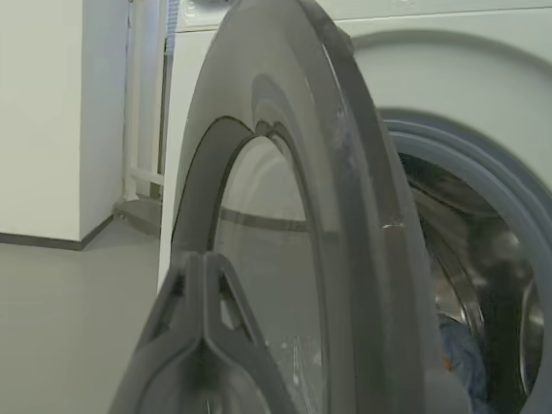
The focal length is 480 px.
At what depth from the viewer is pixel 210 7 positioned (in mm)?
494

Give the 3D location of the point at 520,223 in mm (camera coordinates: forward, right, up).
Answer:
(356, 164, -11)

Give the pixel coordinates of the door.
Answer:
(342, 227)

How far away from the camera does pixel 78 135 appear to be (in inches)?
56.59

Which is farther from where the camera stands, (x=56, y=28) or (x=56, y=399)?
(x=56, y=28)

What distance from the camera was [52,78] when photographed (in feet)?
4.538

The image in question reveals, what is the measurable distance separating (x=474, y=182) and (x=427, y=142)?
44mm

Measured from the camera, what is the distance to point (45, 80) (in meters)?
1.383

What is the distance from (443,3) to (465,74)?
0.171 feet

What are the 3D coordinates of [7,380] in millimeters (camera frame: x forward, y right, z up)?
(898, -544, -360)

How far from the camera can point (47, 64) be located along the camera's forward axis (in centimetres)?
136.8

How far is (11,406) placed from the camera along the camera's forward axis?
0.847m

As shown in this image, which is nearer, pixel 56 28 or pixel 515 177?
pixel 515 177

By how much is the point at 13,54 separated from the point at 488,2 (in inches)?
56.42

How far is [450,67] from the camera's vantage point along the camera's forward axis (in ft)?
1.195

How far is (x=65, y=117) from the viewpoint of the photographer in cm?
142.1

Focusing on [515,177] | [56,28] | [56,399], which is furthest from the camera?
[56,28]

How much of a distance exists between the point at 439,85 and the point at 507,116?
51 millimetres
